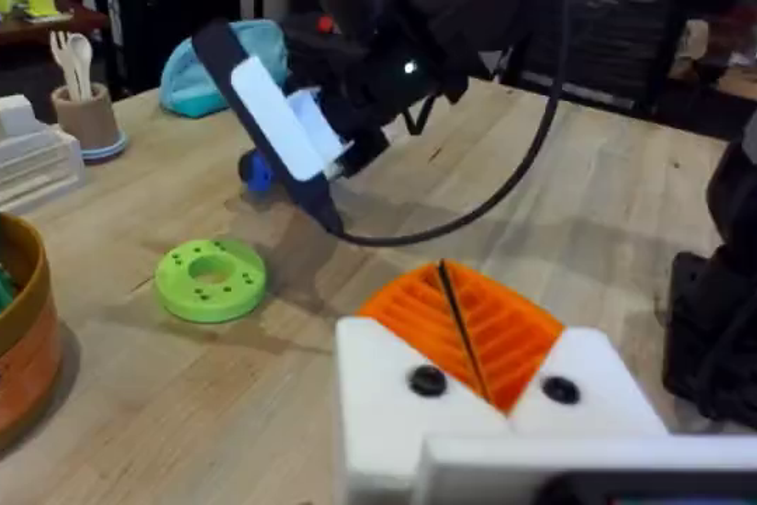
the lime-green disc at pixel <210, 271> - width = 8.6 cm
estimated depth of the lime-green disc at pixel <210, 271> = 43.1 cm
